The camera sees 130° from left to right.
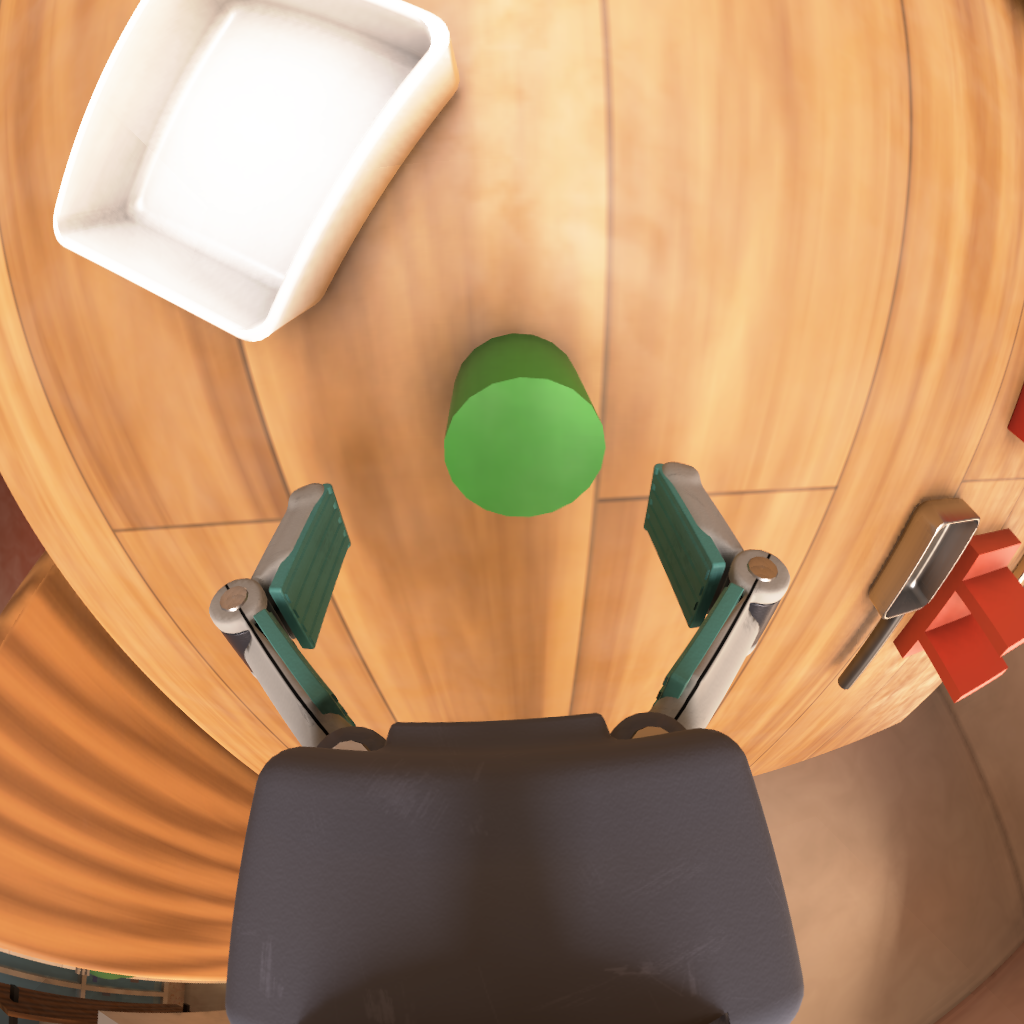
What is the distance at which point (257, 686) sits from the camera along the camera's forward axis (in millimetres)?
299

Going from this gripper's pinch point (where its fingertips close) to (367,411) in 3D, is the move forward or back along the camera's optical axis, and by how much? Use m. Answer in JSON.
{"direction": "forward", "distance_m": 0.031}

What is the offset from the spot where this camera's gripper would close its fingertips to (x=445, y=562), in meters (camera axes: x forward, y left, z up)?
(0.083, 0.027, -0.028)

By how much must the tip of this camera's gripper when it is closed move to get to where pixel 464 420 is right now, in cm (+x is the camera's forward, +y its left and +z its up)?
(-1.2, 0.8, 2.3)

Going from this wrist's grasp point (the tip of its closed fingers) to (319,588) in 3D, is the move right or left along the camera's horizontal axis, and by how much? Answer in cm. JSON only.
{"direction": "left", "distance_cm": 4.7}

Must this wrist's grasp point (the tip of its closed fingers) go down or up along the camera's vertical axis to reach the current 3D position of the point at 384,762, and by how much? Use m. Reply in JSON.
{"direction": "down", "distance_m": 0.036}

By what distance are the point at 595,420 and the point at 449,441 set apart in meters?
0.042

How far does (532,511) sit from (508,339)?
0.195ft

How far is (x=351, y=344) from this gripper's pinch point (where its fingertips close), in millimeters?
81

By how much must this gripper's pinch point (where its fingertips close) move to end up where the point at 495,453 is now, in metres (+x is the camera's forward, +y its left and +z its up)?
(-0.005, -0.001, 0.014)

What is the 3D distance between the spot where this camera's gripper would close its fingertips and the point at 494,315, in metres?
0.067

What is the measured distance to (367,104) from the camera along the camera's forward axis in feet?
0.310

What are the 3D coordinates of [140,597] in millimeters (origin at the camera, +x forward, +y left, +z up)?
(234, 257, -59)

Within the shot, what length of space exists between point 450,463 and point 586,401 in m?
0.044

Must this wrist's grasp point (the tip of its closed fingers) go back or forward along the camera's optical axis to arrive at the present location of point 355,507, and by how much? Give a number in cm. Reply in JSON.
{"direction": "forward", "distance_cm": 6.0}

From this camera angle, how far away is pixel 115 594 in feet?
0.762

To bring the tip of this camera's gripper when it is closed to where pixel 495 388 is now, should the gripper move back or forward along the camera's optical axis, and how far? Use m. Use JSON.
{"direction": "back", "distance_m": 0.018}

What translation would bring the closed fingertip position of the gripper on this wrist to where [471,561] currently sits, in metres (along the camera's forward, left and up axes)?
(0.084, 0.014, -0.027)

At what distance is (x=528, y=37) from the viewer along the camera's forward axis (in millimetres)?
85

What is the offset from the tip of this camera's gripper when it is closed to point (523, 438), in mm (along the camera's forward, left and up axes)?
(-8, -9, 19)
